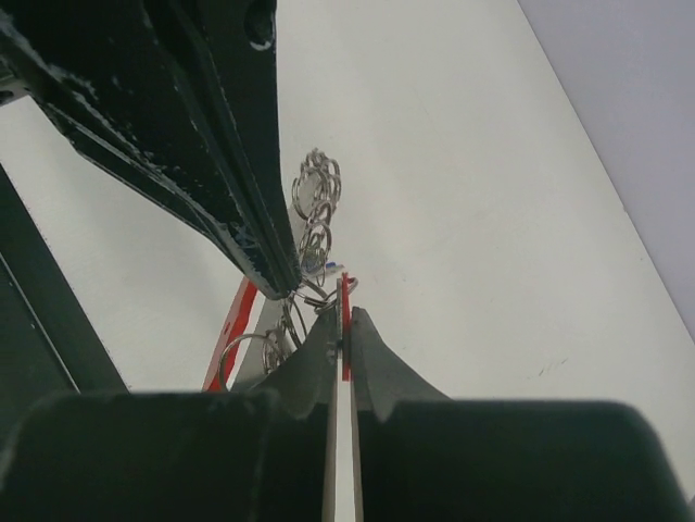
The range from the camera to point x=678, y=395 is 63.8 centimetres.
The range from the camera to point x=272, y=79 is 9.5 centimetres.
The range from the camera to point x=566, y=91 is 64.7 centimetres.
